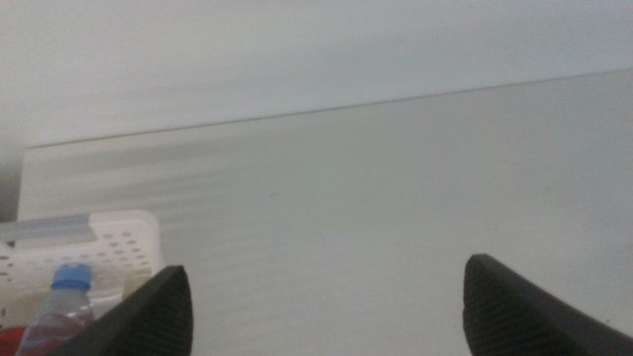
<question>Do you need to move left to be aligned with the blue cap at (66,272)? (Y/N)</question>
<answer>Y</answer>
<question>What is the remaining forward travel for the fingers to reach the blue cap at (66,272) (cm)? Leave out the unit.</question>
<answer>26.4</answer>
